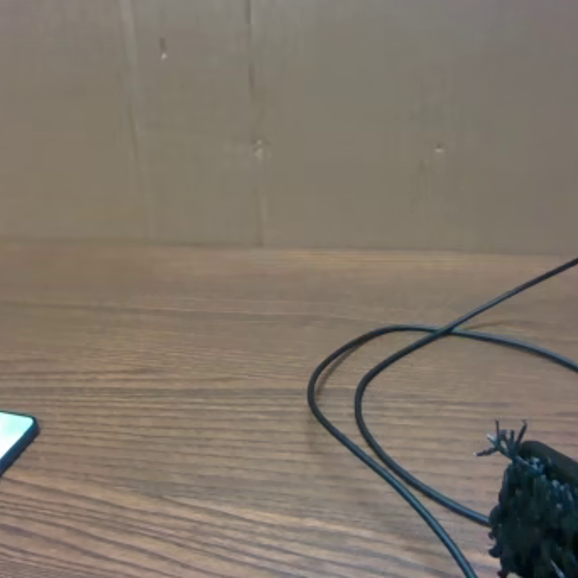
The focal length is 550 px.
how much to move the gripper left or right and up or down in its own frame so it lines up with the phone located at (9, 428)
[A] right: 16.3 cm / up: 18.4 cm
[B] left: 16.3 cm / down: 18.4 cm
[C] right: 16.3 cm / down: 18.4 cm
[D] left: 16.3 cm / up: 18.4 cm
[B] left: 16.3 cm / down: 18.4 cm

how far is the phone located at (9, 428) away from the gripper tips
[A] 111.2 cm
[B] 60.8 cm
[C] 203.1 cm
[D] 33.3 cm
[D] 33.3 cm

